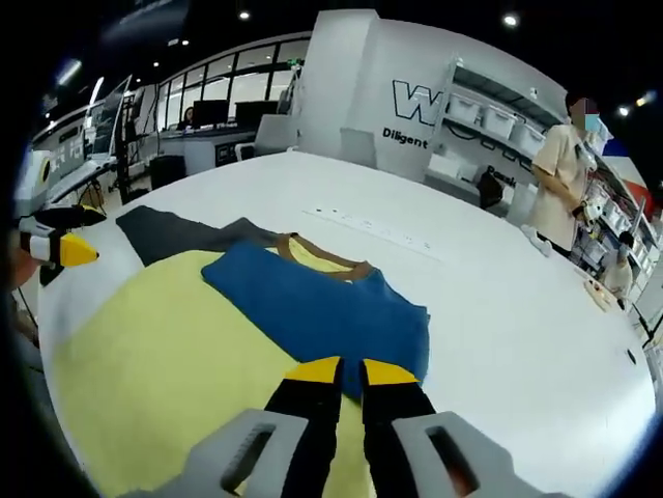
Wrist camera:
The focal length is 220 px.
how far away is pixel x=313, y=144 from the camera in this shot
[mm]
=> Around 2233 mm.
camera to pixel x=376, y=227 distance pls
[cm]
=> Close to 42.1 cm.
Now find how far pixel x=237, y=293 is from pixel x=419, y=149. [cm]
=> 250.9 cm
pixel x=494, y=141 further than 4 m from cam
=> No
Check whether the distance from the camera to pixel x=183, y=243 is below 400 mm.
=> Yes
